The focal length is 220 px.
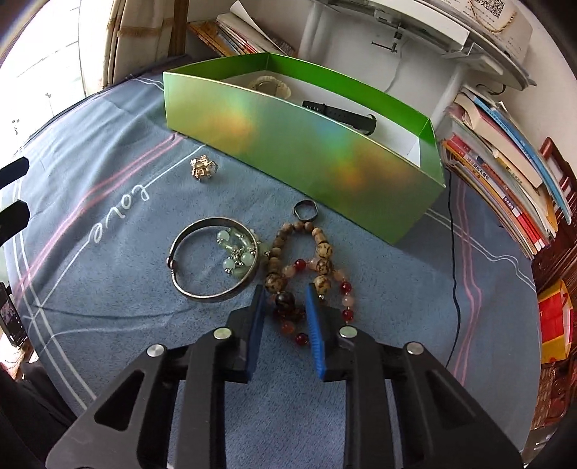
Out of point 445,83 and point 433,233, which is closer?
point 433,233

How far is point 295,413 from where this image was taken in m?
0.09

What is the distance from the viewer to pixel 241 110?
15.6 cm

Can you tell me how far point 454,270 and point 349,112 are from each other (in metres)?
0.24

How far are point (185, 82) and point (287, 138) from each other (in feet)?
0.38

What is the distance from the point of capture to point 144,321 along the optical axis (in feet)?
0.35

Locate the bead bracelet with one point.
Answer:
(307, 267)

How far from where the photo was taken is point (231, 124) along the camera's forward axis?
171 mm

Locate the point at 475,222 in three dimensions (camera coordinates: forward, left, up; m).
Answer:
(0.237, -0.280, 0.019)

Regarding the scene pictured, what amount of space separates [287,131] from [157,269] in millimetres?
132

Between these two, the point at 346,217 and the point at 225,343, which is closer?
the point at 225,343

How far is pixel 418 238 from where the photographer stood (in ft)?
0.62

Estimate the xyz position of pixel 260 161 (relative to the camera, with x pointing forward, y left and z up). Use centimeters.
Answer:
(18.7, 2.2, 6.4)

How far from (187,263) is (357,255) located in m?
0.12

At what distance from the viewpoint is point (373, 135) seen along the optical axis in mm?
273

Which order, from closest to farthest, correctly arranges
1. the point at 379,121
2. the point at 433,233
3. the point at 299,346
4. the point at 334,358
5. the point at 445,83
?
the point at 334,358 → the point at 299,346 → the point at 433,233 → the point at 379,121 → the point at 445,83

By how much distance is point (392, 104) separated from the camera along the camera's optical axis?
251mm

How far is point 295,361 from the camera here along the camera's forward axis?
0.370ft
